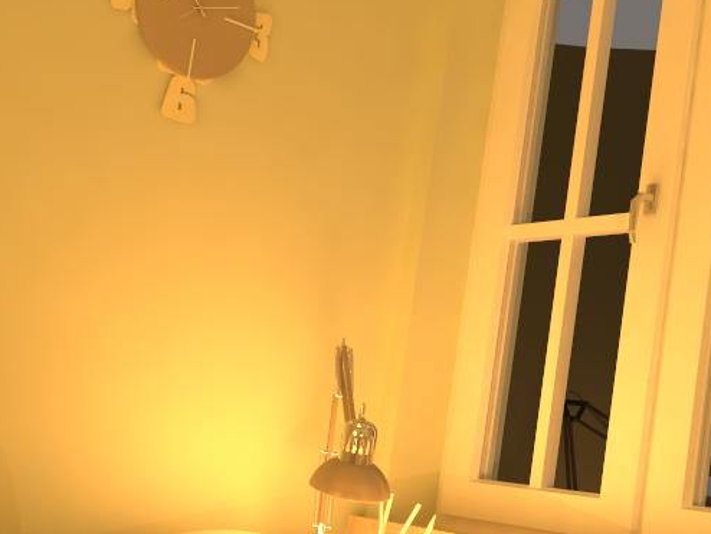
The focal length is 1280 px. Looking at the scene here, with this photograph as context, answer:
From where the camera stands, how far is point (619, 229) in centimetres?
256

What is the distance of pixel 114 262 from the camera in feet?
7.79

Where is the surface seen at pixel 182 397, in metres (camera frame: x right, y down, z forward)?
(-0.34, 0.25, 2.45)

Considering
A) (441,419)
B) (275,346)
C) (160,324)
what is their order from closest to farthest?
(160,324) < (275,346) < (441,419)

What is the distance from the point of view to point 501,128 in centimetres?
286

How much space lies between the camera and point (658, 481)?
2.34 m

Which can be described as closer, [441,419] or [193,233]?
[193,233]

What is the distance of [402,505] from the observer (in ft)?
8.93

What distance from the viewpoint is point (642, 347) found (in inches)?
95.7

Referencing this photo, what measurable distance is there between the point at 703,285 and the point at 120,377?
1068 mm

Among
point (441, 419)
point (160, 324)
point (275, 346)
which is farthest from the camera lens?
point (441, 419)

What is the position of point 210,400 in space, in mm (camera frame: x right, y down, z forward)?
(-284, 263, 2493)

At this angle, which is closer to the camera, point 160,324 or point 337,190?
point 160,324

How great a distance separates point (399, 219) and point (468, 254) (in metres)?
0.18

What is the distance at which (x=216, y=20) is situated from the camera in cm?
252

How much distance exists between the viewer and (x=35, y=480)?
225 centimetres

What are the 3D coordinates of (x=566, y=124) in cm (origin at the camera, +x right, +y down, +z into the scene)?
(43, -29, 275)

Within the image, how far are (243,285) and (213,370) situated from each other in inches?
7.3

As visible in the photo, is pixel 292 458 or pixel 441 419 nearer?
pixel 292 458

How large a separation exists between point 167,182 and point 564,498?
976mm

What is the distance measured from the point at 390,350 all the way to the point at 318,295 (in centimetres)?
22

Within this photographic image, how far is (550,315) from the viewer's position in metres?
2.66

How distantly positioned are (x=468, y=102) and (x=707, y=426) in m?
0.94
